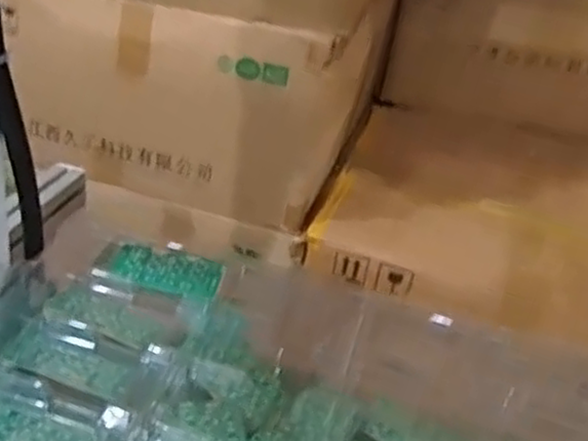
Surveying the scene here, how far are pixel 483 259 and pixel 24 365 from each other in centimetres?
67.2

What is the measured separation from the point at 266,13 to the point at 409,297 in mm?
397

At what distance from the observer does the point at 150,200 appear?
105.5cm

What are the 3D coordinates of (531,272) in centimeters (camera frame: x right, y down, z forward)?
(30.2, 6.7, 102.6)

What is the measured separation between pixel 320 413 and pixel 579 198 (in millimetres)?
839

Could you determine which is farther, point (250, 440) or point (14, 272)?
point (14, 272)

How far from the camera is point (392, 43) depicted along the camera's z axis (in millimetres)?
1400

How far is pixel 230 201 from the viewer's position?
102.8cm

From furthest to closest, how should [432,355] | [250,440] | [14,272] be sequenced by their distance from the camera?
[432,355] → [14,272] → [250,440]

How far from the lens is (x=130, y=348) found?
572 mm

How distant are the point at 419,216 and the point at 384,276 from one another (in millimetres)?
147

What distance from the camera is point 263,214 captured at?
102.5 cm

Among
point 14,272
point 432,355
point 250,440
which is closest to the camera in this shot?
point 250,440

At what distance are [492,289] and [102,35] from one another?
597 millimetres

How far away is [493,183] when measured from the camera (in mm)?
1250

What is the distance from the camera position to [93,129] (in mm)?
1036

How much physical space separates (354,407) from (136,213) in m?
0.605

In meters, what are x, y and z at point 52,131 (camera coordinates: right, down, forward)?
(-0.343, -0.126, 1.046)

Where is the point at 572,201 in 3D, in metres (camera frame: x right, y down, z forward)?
(0.421, -0.029, 1.223)

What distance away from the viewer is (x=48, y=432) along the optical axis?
1.594ft

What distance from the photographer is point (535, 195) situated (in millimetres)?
1230
